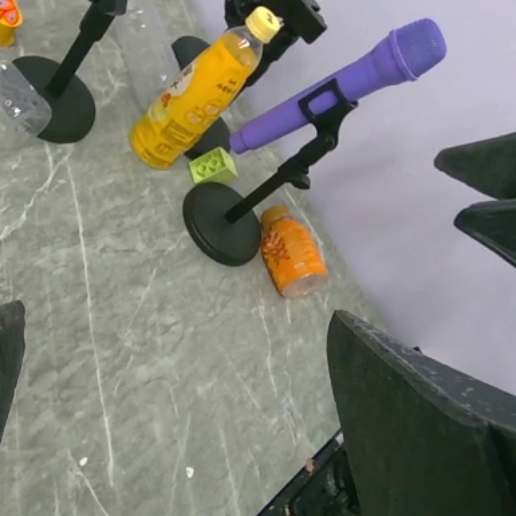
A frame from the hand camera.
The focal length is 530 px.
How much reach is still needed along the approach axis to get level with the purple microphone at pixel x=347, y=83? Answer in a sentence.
Moving straight along its axis, the tool tip reaches the level of the purple microphone at pixel x=347, y=83 after 35.8cm.
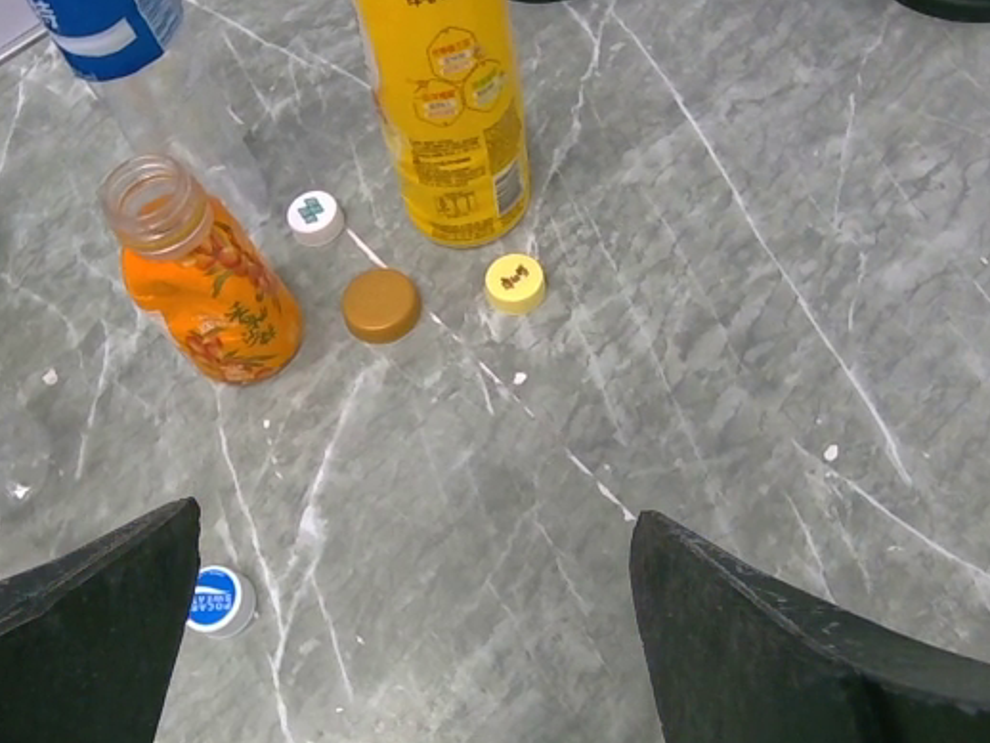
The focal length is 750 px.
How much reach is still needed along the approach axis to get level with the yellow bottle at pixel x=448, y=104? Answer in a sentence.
Moving straight along its axis, the tool tip reaches the level of the yellow bottle at pixel x=448, y=104 after 22.8cm.
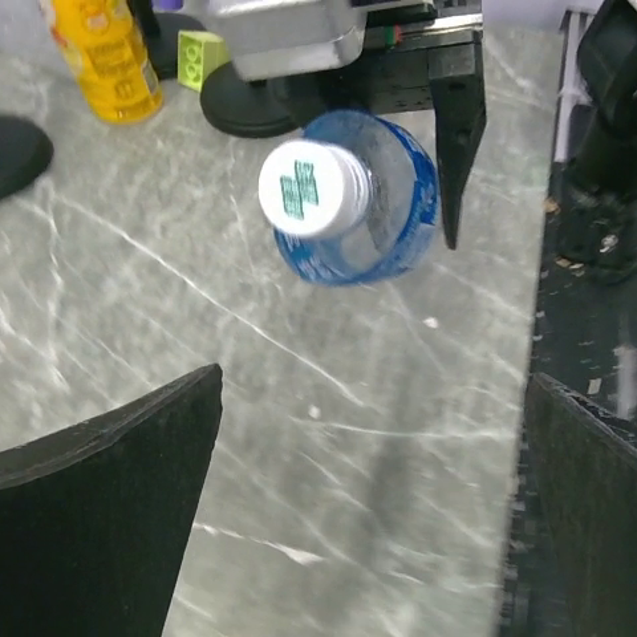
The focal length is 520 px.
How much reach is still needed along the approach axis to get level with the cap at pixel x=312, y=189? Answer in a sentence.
Moving straight along its axis, the tool tip reaches the level of the cap at pixel x=312, y=189 after 5.1cm.
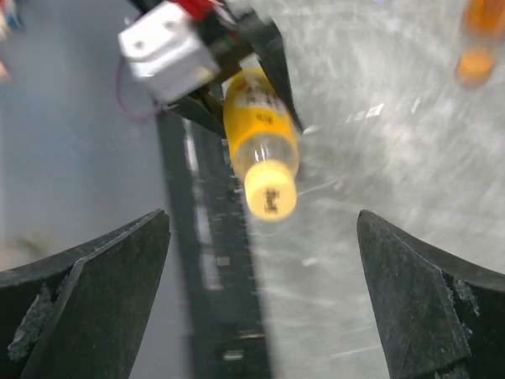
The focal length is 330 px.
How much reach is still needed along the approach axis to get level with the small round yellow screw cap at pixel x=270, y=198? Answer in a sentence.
Moving straight along its axis, the tool tip reaches the level of the small round yellow screw cap at pixel x=270, y=198 after 3.0cm.
